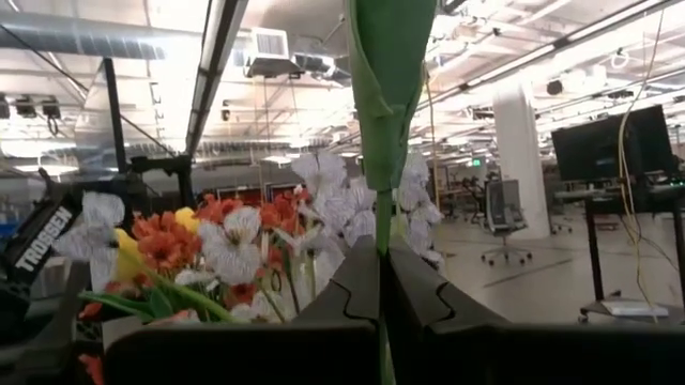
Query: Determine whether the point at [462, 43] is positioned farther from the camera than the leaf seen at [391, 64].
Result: yes
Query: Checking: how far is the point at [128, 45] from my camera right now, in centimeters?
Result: 278.6cm
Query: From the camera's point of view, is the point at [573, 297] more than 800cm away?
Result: no
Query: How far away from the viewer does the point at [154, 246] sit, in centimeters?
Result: 34.1cm
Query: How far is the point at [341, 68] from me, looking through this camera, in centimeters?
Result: 407.1cm
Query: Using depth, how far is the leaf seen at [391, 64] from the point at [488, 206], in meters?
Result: 4.852m
